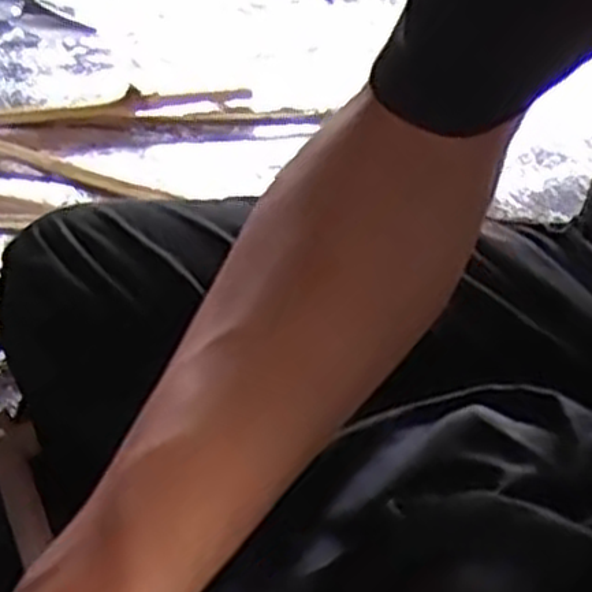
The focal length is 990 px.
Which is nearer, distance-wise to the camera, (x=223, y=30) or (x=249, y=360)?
(x=249, y=360)

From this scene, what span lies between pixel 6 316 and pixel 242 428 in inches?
12.87

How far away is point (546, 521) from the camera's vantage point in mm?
339

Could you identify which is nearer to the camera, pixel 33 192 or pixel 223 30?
pixel 33 192

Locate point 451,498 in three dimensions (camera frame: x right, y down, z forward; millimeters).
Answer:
(57, 73, 370)

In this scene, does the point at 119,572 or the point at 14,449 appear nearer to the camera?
the point at 119,572

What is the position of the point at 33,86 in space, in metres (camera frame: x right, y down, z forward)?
(-0.266, -0.211, 0.985)

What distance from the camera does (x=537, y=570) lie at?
1.077ft

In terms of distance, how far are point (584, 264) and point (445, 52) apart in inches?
7.05

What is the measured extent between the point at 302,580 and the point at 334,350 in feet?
0.310

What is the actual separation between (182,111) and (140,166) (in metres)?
0.082

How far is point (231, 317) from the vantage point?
1.173 feet

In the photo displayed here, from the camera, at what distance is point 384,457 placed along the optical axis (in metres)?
0.440

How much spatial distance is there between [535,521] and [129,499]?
13.5cm

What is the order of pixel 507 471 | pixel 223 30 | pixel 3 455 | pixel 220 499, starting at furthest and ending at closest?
1. pixel 223 30
2. pixel 3 455
3. pixel 507 471
4. pixel 220 499

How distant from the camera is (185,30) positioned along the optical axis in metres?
1.099

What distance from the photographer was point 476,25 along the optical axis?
38.9 cm

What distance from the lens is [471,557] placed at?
339 millimetres

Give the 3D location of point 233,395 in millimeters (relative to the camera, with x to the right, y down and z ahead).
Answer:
(-21, 33, 333)

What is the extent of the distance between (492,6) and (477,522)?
197 mm

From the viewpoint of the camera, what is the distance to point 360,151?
388 mm

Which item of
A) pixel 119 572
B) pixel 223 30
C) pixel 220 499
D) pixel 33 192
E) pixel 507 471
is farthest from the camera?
pixel 223 30

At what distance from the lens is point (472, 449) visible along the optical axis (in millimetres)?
399
